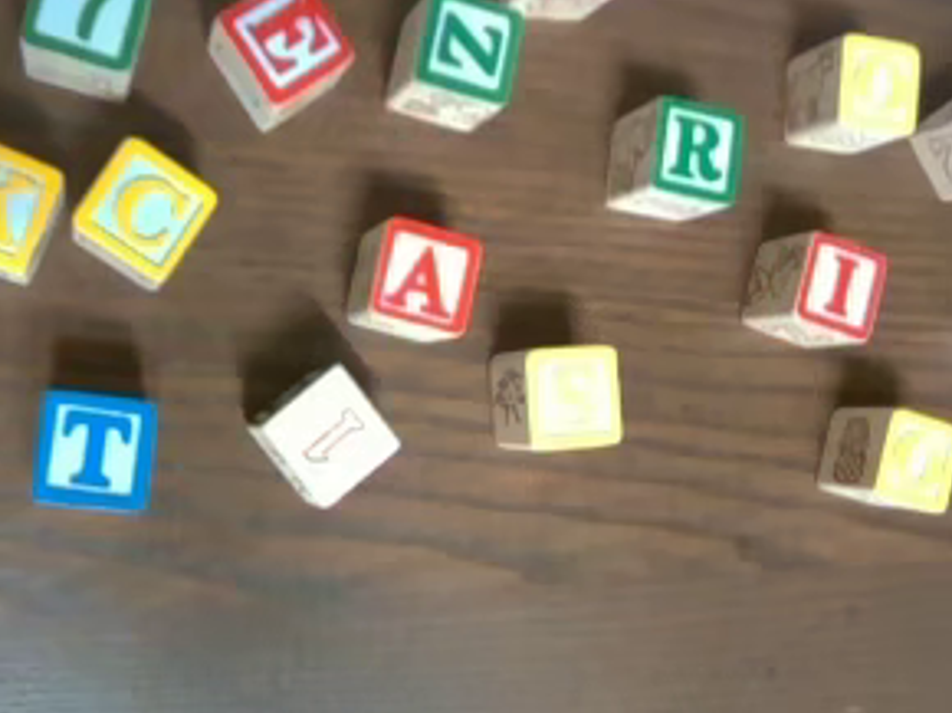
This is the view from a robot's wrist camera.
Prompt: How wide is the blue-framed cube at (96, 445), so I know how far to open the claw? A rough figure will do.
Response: I'd estimate 29 mm.

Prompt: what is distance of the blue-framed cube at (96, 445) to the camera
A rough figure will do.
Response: It's about 286 mm away.

